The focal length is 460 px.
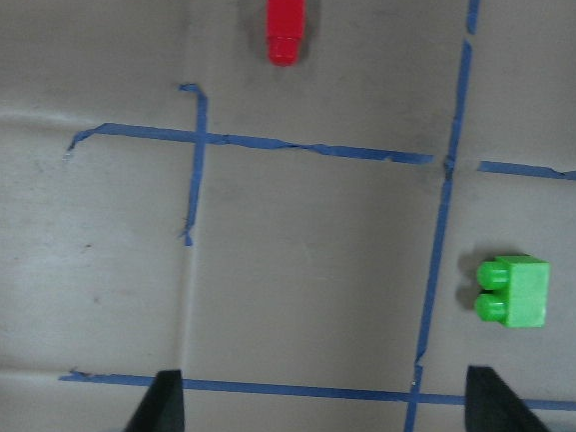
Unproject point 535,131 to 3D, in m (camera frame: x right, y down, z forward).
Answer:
(0.237, -0.081, 0.443)

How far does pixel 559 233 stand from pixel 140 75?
16.88 inches

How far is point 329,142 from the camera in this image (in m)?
0.434

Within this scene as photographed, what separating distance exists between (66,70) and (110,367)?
0.922 feet

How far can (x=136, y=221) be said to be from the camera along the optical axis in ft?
1.424

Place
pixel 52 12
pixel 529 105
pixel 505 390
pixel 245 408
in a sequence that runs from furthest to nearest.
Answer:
pixel 245 408 > pixel 529 105 > pixel 52 12 > pixel 505 390

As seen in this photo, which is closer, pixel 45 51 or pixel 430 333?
pixel 45 51

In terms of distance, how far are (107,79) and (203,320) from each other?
0.240 metres

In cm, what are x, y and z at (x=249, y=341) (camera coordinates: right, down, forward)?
(-3.8, 12.3, 45.8)

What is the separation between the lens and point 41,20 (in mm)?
403

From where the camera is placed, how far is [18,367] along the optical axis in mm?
448

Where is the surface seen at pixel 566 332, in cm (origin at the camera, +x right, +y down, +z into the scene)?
(28.6, 11.9, 47.6)

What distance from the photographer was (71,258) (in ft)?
1.429

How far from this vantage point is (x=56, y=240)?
43.2 centimetres

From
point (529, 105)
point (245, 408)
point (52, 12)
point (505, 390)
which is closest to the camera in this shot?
point (505, 390)

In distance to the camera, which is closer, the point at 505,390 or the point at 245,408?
the point at 505,390

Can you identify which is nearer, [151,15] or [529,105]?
[151,15]

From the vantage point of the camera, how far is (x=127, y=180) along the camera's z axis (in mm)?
428

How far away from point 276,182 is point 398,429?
0.936 feet

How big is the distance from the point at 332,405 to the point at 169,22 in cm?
39.9

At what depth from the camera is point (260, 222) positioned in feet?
1.447

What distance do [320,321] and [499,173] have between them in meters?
0.225

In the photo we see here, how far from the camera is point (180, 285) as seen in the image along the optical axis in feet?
1.462
